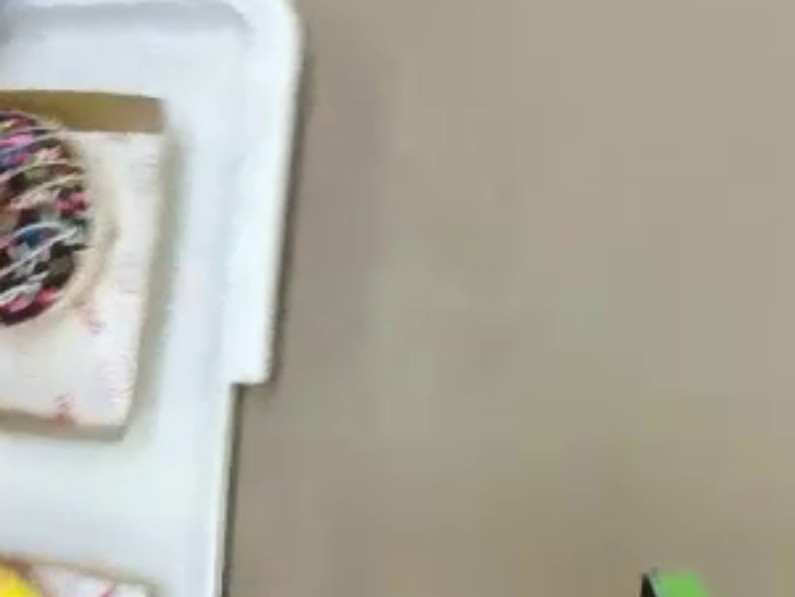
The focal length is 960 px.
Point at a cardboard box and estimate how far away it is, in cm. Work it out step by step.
Location: (59, 373)
Edges: (4, 427), (47, 89)
Size in the image = √((47 - 4)² + (427 - 89)²) = 341 px
True size ≈ 15.1 cm
Depth = focal length × true size / size in the image = 960 × 15.1 / 341 = 42.5 cm
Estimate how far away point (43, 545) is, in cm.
40.9
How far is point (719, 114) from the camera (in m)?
0.37
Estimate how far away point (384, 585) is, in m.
0.39
